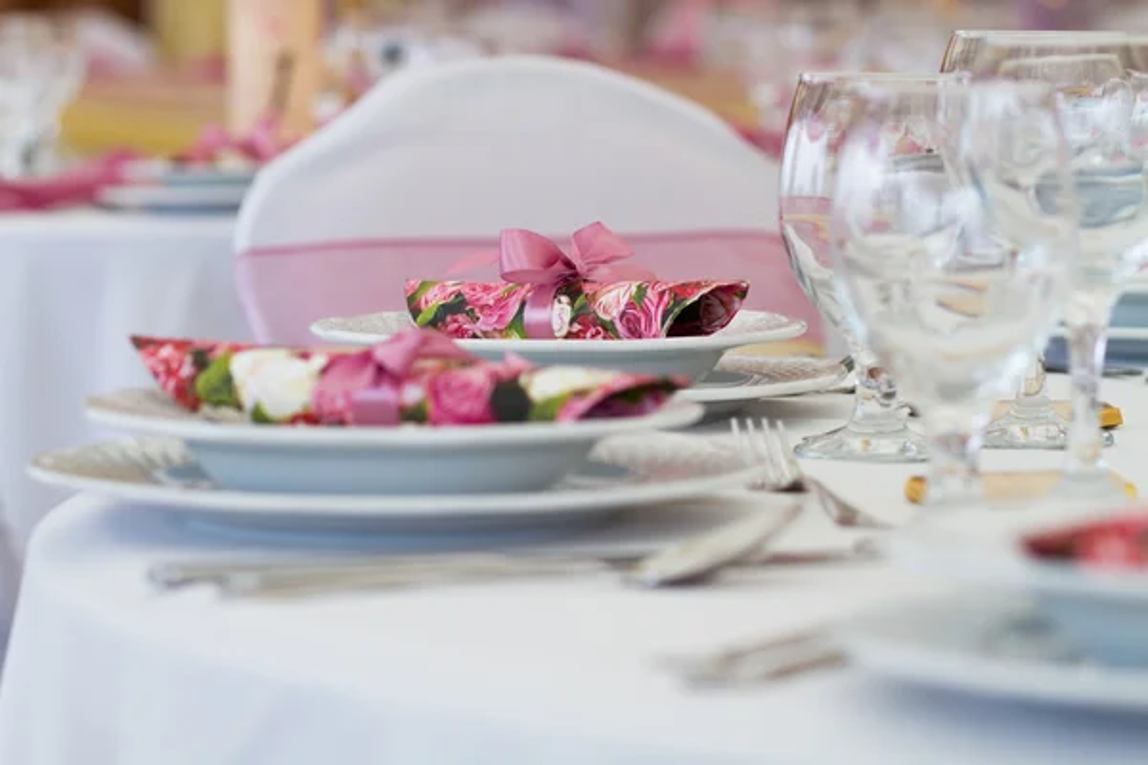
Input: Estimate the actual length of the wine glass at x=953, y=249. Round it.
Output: about 15 cm
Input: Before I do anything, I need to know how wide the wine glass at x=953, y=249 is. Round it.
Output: about 9 cm
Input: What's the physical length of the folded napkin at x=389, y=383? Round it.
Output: about 21 cm
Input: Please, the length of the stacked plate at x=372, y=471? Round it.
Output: about 26 cm
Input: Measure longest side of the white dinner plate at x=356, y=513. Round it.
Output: about 26 cm
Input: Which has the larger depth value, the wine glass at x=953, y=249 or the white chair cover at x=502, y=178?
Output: the white chair cover
